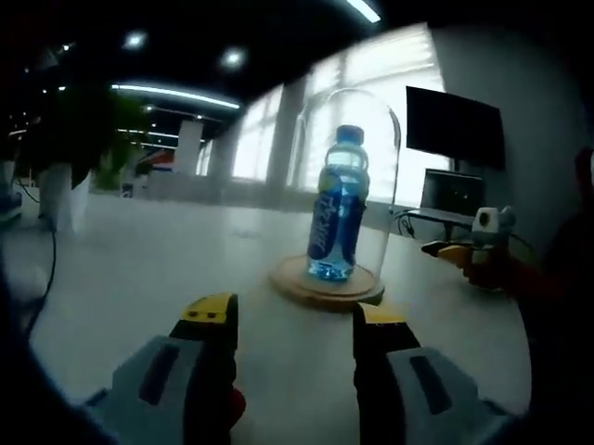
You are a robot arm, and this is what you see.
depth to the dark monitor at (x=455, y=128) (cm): 72.9
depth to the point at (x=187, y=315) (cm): 7.3
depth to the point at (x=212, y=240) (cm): 40.0
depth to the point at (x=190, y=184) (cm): 100.8
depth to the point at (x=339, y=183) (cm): 23.8
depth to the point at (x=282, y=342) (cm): 14.0
